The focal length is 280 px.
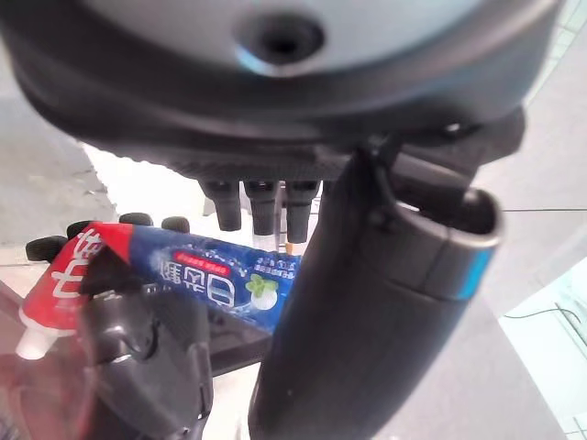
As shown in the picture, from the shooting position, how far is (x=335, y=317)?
0.064 m

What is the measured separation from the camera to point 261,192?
0.129m

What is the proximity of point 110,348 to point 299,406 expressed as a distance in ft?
0.392

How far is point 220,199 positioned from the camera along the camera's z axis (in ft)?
0.413

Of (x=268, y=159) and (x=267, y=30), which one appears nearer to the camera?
(x=267, y=30)

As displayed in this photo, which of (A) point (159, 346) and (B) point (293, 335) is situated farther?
(A) point (159, 346)

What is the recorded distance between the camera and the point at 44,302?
0.160 metres

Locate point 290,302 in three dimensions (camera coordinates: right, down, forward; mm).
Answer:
(-1, 20, 77)

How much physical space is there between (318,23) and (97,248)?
188mm

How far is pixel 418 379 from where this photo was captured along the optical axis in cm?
6.5

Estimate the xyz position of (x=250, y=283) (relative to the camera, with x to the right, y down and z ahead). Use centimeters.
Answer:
(-2.0, 2.4, 12.5)

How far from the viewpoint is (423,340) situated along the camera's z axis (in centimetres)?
5.8

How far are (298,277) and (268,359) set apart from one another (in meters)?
0.031

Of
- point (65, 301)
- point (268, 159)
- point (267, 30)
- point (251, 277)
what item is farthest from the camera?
point (65, 301)

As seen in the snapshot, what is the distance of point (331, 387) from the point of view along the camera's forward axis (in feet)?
0.228

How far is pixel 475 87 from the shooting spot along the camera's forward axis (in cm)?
4.6

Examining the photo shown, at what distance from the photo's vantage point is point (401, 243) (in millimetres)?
53

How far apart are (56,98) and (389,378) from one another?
91 mm

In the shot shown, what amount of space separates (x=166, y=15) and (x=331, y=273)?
5.6cm

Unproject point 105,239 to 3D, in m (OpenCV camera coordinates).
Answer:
(-0.120, 0.006, 0.174)

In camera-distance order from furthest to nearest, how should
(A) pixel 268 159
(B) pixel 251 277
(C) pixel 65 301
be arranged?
1. (C) pixel 65 301
2. (B) pixel 251 277
3. (A) pixel 268 159

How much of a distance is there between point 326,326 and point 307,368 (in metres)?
0.014
